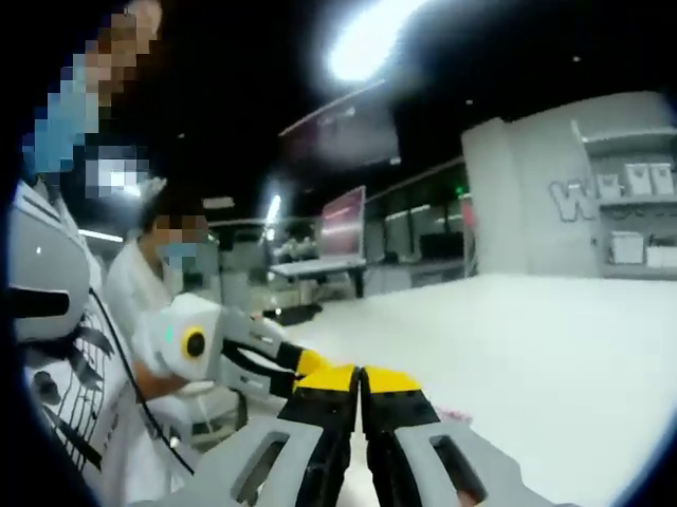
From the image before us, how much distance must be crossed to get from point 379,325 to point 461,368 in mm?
264

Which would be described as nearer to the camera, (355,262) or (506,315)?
(506,315)

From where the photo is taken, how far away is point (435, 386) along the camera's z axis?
23.5 centimetres

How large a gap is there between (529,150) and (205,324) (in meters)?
3.470

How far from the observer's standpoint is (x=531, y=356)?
23.2 centimetres

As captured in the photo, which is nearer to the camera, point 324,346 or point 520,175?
point 324,346

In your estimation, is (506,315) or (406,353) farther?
(506,315)

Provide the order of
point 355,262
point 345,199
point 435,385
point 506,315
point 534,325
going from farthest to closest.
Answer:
point 345,199
point 355,262
point 506,315
point 534,325
point 435,385

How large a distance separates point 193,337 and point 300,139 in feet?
3.259

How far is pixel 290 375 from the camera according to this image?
0.171 m

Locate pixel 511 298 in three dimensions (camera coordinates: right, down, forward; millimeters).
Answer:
(511, 122, 576)

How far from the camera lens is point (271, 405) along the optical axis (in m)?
0.210

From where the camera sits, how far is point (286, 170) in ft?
3.210

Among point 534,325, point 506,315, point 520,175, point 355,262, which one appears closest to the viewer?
point 534,325

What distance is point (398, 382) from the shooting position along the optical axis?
0.286ft

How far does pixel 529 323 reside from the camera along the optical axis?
35.3 centimetres

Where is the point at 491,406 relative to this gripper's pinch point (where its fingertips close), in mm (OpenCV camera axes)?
(138, 102, 38)

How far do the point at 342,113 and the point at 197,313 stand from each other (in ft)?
2.885

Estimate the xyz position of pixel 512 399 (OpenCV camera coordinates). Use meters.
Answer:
(0.177, 0.155, 0.161)

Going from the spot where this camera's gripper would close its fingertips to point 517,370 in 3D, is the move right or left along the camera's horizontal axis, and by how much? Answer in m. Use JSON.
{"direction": "right", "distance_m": 0.215}

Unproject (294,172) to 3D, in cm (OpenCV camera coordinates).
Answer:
(-26.9, -40.8, 94.8)

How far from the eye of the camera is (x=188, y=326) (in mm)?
126

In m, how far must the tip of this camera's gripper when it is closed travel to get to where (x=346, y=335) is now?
0.351

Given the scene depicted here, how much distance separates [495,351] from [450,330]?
0.138 metres

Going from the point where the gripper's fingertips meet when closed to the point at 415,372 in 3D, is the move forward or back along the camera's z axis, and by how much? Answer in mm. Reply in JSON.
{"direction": "forward", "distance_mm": 151}

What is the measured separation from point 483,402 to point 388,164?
0.691 m

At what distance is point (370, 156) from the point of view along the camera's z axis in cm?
71.3
